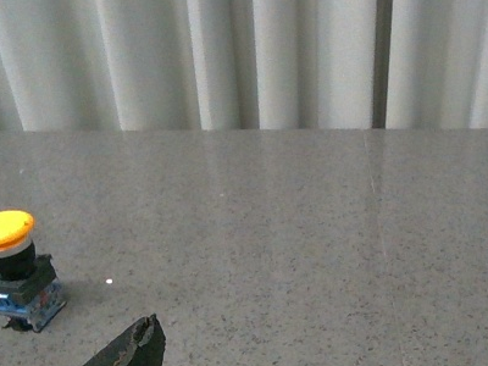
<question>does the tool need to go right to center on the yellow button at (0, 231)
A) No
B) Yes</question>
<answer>A)</answer>
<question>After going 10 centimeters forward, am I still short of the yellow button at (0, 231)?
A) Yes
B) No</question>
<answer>A)</answer>
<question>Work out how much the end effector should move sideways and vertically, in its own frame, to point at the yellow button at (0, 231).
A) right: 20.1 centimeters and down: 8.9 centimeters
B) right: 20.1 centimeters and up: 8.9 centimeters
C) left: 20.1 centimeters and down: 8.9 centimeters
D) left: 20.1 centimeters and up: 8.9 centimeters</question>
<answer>C)</answer>
